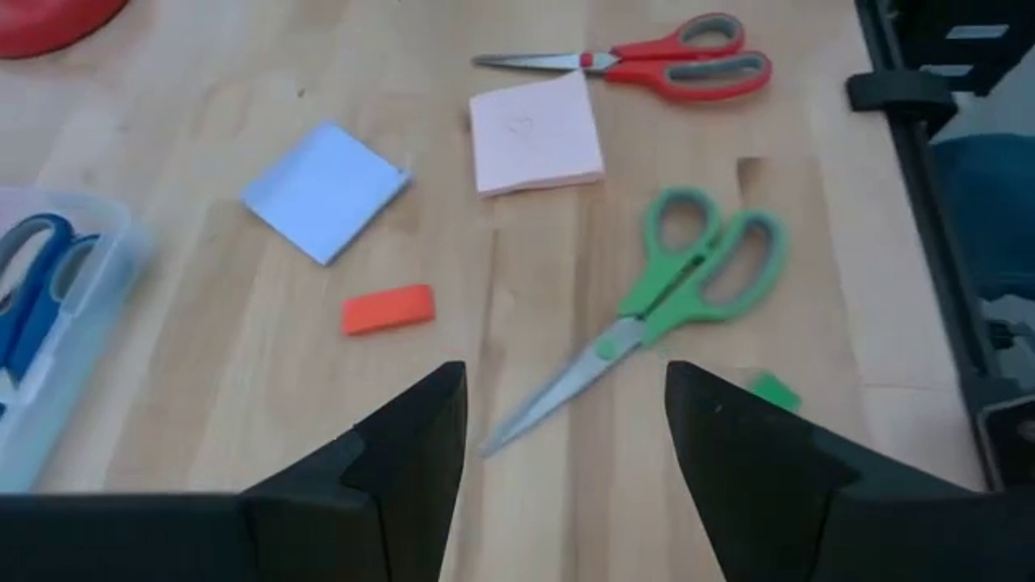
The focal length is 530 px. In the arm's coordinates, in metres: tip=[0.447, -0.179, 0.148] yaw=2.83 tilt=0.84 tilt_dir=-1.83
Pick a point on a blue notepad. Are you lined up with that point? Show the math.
Blue notepad: at (317, 196)
Spot straight below the gripper: (563, 488)
Error right in the image: about -0.145 m
Error up in the image: about 0.170 m
Image right, in the arm's axes = (cos(yaw), sin(yaw)) = (cos(2.83), sin(2.83)) = (-0.952, 0.307)
Image up, in the arm's axes = (-sin(yaw), cos(yaw)) = (-0.307, -0.952)
Move = error right * image right + error up * image up = -0.145 * (-0.952, 0.307) + 0.170 * (-0.307, -0.952) = (0.086, -0.206) m
New position = tip + move = (0.447, -0.179) + (0.086, -0.206) = (0.533, -0.385) m
Length of the move = sqrt(0.086^2 + (-0.206)^2) = 0.223 m
Lined up (within 0.02 m)? 0.223 >= 0.02, so no
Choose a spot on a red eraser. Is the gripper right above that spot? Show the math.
Red eraser: at (393, 307)
Spot straight below the gripper: (563, 488)
Error right in the image: about -0.088 m
Error up in the image: about 0.091 m
Image right, in the arm's axes = (cos(yaw), sin(yaw)) = (cos(2.83), sin(2.83)) = (-0.952, 0.307)
Image up, in the arm's axes = (-sin(yaw), cos(yaw)) = (-0.307, -0.952)
Move = error right * image right + error up * image up = -0.088 * (-0.952, 0.307) + 0.091 * (-0.307, -0.952) = (0.056, -0.114) m
New position = tip + move = (0.447, -0.179) + (0.056, -0.114) = (0.503, -0.293) m
Length of the move = sqrt(0.056^2 + (-0.114)^2) = 0.127 m
Lined up (within 0.02 m)? 0.127 >= 0.02, so no
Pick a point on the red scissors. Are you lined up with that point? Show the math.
Red scissors: at (696, 71)
Spot straight below the gripper: (563, 488)
Error right in the image: about 0.093 m
Error up in the image: about 0.249 m
Image right, in the arm's axes = (cos(yaw), sin(yaw)) = (cos(2.83), sin(2.83)) = (-0.952, 0.307)
Image up, in the arm's axes = (-sin(yaw), cos(yaw)) = (-0.307, -0.952)
Move = error right * image right + error up * image up = 0.093 * (-0.952, 0.307) + 0.249 * (-0.307, -0.952) = (-0.165, -0.208) m
New position = tip + move = (0.447, -0.179) + (-0.165, -0.208) = (0.282, -0.387) m
Length of the move = sqrt((-0.165)^2 + (-0.208)^2) = 0.265 m
Lined up (within 0.02 m)? 0.265 >= 0.02, so no
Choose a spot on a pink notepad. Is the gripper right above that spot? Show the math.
Pink notepad: at (534, 128)
Spot straight below the gripper: (563, 488)
Error right in the image: about -0.010 m
Error up in the image: about 0.205 m
Image right, in the arm's axes = (cos(yaw), sin(yaw)) = (cos(2.83), sin(2.83)) = (-0.952, 0.307)
Image up, in the arm's axes = (-sin(yaw), cos(yaw)) = (-0.307, -0.952)
Move = error right * image right + error up * image up = -0.010 * (-0.952, 0.307) + 0.205 * (-0.307, -0.952) = (-0.053, -0.198) m
New position = tip + move = (0.447, -0.179) + (-0.053, -0.198) = (0.394, -0.377) m
Length of the move = sqrt((-0.053)^2 + (-0.198)^2) = 0.205 m
Lined up (within 0.02 m)? 0.205 >= 0.02, so no
